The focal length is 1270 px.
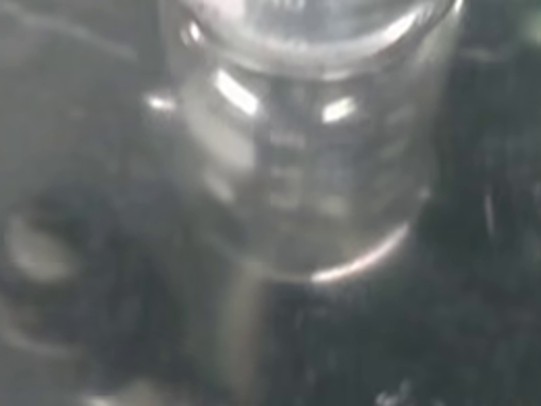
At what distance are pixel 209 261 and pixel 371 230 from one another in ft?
0.078

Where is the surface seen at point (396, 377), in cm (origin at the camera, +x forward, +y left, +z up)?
(17.6, -1.7, -2.5)

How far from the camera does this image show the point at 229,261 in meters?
0.183

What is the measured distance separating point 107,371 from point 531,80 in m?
0.077

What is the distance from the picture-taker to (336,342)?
0.585 feet

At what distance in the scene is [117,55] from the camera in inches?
7.66

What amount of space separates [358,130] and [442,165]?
1.3 cm

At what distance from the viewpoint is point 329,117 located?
188 mm

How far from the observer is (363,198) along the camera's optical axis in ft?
0.610

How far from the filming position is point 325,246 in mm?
184

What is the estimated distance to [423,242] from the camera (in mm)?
184

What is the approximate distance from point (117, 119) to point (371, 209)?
0.040 meters

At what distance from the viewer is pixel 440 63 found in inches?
7.61

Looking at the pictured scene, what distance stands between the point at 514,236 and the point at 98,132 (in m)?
0.063

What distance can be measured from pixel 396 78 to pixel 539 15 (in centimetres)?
2.6

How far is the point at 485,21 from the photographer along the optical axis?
196 millimetres

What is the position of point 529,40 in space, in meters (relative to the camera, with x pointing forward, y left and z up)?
(0.195, -0.040, 0.025)

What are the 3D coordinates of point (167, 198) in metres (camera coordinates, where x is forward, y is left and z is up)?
(0.186, 0.015, 0.001)
